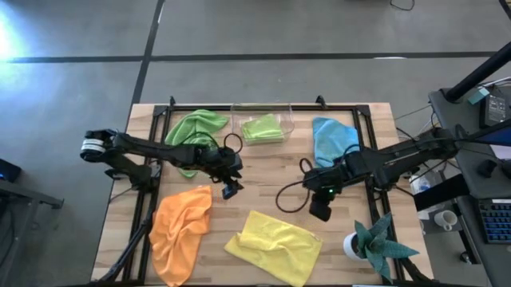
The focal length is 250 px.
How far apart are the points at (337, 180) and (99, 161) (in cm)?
65.0
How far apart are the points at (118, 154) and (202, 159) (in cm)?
22.7
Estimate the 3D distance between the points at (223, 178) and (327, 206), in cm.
34.5
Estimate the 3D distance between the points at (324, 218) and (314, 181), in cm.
13.0
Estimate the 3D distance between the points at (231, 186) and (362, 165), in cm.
40.4
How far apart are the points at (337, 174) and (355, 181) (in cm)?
4.9
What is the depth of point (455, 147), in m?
0.663
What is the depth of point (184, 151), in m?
0.755
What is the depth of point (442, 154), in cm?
65.9
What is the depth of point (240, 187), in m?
0.912
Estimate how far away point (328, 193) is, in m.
0.765
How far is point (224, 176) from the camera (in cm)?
85.8
